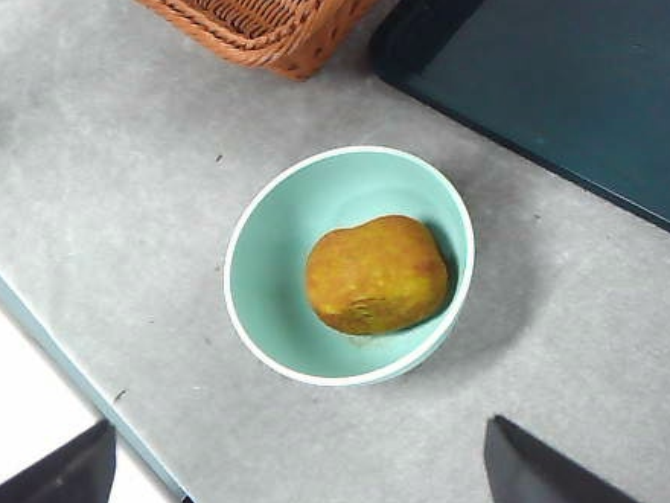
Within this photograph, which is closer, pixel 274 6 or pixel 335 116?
pixel 335 116

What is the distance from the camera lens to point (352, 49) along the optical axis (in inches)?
17.41

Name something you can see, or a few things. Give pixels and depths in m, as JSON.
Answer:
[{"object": "mint-teal bowl", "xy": [256, 278], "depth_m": 0.342}, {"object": "flat dark tray", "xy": [594, 63], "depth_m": 0.383}, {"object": "golden fruit", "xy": [375, 275], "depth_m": 0.315}]

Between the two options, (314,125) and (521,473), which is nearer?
(521,473)

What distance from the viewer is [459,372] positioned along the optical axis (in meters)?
0.340

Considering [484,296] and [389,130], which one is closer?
[484,296]

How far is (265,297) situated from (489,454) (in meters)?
0.231

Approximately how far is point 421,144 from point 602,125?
0.310 ft

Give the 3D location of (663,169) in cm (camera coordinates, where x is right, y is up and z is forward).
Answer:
(16.0, 4.0, 34.7)

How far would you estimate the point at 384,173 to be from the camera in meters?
0.347

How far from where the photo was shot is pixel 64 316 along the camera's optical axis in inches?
16.75

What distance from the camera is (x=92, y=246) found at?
17.39 inches

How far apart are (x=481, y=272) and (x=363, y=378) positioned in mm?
94

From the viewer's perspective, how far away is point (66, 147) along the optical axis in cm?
48.6

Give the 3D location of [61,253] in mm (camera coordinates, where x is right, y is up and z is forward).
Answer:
(-181, -1, 447)

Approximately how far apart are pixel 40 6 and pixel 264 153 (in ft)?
0.890

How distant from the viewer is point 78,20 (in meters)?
0.536

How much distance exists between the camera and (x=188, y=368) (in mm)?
385
